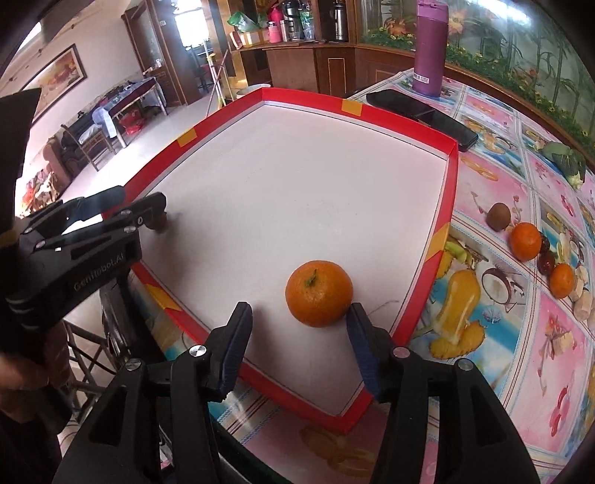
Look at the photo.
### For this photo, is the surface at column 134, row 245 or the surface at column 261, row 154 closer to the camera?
Comparing how far the surface at column 134, row 245 and the surface at column 261, row 154 are from the camera, the nearer is the surface at column 134, row 245.

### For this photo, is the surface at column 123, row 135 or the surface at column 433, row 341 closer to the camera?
Comparing how far the surface at column 123, row 135 and the surface at column 433, row 341 are from the camera, the nearer is the surface at column 433, row 341.

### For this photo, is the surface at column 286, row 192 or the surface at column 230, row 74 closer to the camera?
Comparing how far the surface at column 286, row 192 and the surface at column 230, row 74 are from the camera, the nearer is the surface at column 286, row 192.

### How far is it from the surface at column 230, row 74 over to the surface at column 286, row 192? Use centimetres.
The distance separating the surface at column 230, row 74 and the surface at column 286, row 192 is roughly 213.9cm.

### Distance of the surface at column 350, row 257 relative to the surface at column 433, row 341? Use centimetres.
distance from the surface at column 433, row 341 to the surface at column 350, row 257 is roughly 7.6cm

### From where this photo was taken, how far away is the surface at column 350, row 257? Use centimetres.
From the lens, the surface at column 350, row 257 is about 14.3cm away.

